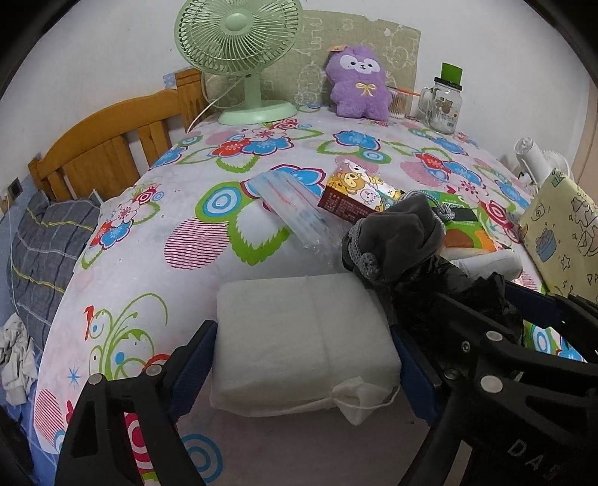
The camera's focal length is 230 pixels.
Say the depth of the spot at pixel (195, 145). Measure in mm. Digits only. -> 322
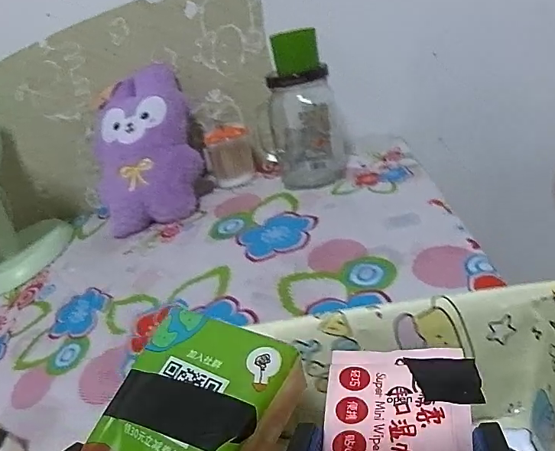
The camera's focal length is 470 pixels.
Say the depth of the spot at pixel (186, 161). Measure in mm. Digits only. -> 583
